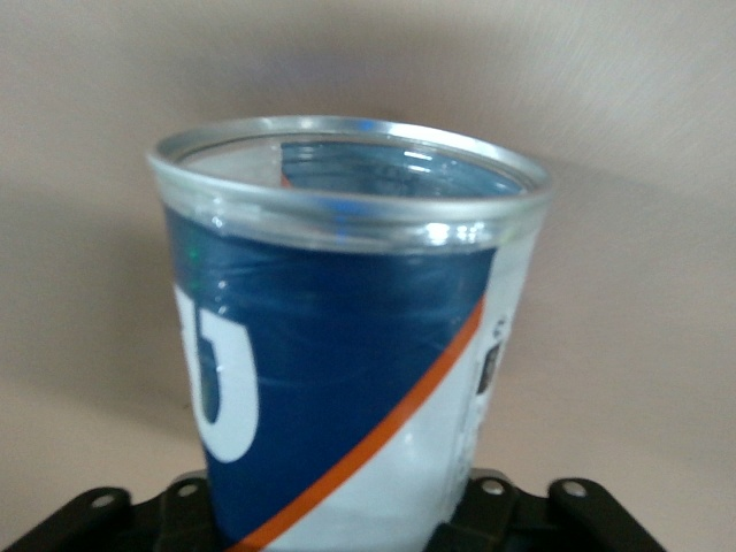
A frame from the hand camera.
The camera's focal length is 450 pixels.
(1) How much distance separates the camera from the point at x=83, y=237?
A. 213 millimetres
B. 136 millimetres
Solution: A. 213 millimetres
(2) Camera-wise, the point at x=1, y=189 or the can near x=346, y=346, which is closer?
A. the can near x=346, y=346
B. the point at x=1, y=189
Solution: A. the can near x=346, y=346
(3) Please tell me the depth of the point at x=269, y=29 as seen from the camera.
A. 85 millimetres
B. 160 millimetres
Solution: B. 160 millimetres
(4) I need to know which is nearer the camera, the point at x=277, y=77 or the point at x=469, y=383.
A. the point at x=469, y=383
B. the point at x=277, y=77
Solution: A. the point at x=469, y=383
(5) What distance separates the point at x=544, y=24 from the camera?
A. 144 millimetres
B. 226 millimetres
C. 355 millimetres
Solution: A. 144 millimetres
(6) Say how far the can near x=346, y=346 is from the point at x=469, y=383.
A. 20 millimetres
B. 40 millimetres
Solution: B. 40 millimetres
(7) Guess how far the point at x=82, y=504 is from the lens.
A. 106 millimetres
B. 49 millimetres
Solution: A. 106 millimetres
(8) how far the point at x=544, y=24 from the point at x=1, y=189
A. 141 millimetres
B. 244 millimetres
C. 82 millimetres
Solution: B. 244 millimetres
